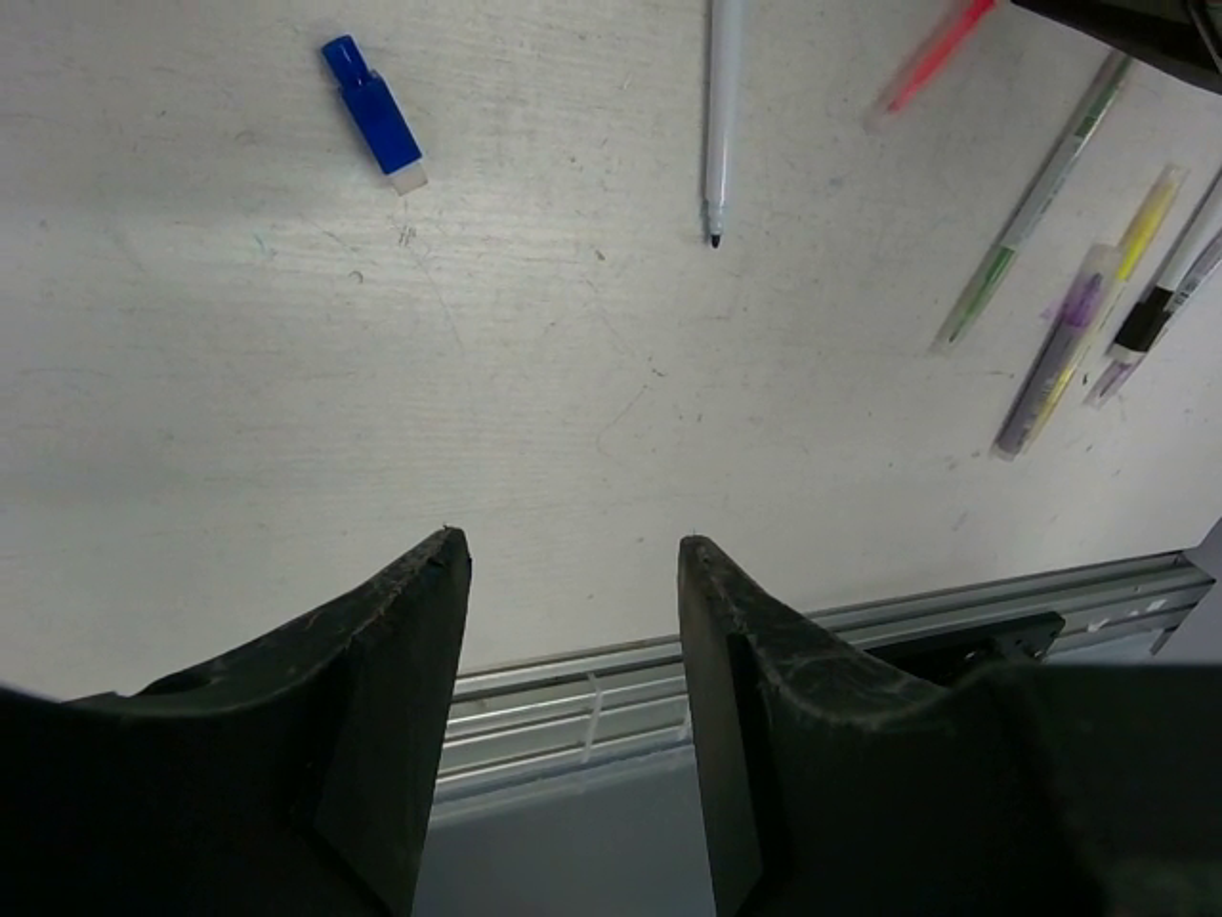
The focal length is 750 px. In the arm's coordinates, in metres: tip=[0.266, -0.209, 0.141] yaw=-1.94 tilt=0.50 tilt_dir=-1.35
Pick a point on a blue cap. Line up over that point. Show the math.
Blue cap: at (367, 96)
Where the gripper would land: (421, 309)
Error right in the picture ~ -0.009 m
Error up in the picture ~ 0.066 m
Picture right, in the arm's axes = (cos(yaw), sin(yaw)) = (cos(-1.94), sin(-1.94)) = (-0.361, -0.933)
Picture up, in the arm's axes = (-sin(yaw), cos(yaw)) = (0.933, -0.361)
Move = error right * picture right + error up * picture up = -0.009 * (-0.361, -0.933) + 0.066 * (0.933, -0.361) = (0.065, -0.015) m
New position = tip + move = (0.266, -0.209) + (0.065, -0.015) = (0.331, -0.224) m
Distance to move = sqrt(0.065**2 + (-0.015)**2) = 0.067 m
Lined up before the move (within 0.02 m)? 0.067 >= 0.02, so no
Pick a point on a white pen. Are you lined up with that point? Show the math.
White pen: at (718, 151)
Where the gripper would land: (421, 309)
Error right in the picture ~ 0.103 m
Error up in the picture ~ 0.041 m
Picture right, in the arm's axes = (cos(yaw), sin(yaw)) = (cos(-1.94), sin(-1.94)) = (-0.361, -0.933)
Picture up, in the arm's axes = (-sin(yaw), cos(yaw)) = (0.933, -0.361)
Move = error right * picture right + error up * picture up = 0.103 * (-0.361, -0.933) + 0.041 * (0.933, -0.361) = (0.001, -0.111) m
New position = tip + move = (0.266, -0.209) + (0.001, -0.111) = (0.267, -0.320) m
Distance to move = sqrt(0.001**2 + (-0.111)**2) = 0.111 m
Lined up (within 0.02 m)? 0.111 >= 0.02, so no
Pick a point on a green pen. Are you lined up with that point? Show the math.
Green pen: at (1096, 104)
Where the gripper would land: (421, 309)
Error right in the picture ~ 0.280 m
Error up in the picture ~ 0.045 m
Picture right, in the arm's axes = (cos(yaw), sin(yaw)) = (cos(-1.94), sin(-1.94)) = (-0.361, -0.933)
Picture up, in the arm's axes = (-sin(yaw), cos(yaw)) = (0.933, -0.361)
Move = error right * picture right + error up * picture up = 0.280 * (-0.361, -0.933) + 0.045 * (0.933, -0.361) = (-0.059, -0.277) m
New position = tip + move = (0.266, -0.209) + (-0.059, -0.277) = (0.207, -0.486) m
Distance to move = sqrt((-0.059)**2 + (-0.277)**2) = 0.283 m
Lined up (within 0.02 m)? 0.283 >= 0.02, so no
